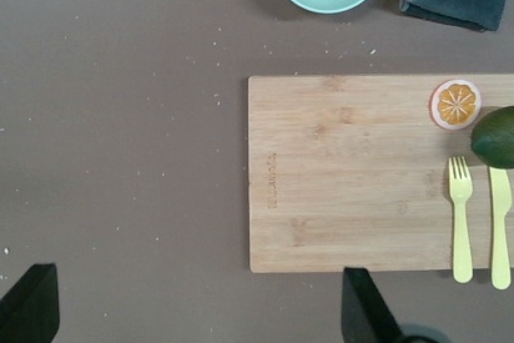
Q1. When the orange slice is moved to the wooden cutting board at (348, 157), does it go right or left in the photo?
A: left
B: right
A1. A: left

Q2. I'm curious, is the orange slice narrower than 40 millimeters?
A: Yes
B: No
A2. B: No

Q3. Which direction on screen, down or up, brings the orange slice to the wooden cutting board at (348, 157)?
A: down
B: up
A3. A: down

